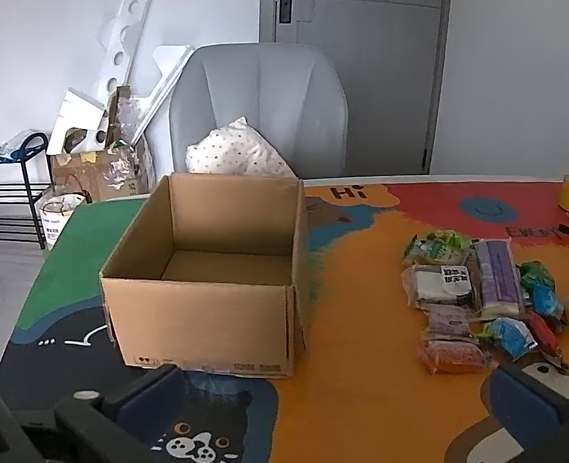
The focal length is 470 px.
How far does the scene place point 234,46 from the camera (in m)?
1.248

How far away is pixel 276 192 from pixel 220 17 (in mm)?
1706

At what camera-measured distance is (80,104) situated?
1.752 meters

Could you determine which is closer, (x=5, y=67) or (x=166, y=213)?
(x=166, y=213)

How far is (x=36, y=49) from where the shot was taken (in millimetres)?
1872

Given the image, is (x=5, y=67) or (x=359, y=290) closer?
(x=359, y=290)

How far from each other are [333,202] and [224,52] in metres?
0.740

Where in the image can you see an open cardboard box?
[213, 277]

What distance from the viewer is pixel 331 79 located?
1.204 metres

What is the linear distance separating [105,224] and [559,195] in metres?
0.774

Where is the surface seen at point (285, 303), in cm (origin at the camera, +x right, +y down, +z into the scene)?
(0.0, 5.3, 34.1)

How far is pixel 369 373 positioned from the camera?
0.394 metres

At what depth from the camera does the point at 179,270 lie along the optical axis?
1.712 ft

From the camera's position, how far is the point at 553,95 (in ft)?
4.184

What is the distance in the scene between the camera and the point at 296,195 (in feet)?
1.699

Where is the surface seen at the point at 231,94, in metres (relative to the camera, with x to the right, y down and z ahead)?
(-0.149, -0.373, 1.238)

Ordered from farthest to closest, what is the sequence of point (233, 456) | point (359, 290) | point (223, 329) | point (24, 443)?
point (359, 290)
point (223, 329)
point (233, 456)
point (24, 443)

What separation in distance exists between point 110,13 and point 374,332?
1.991 metres
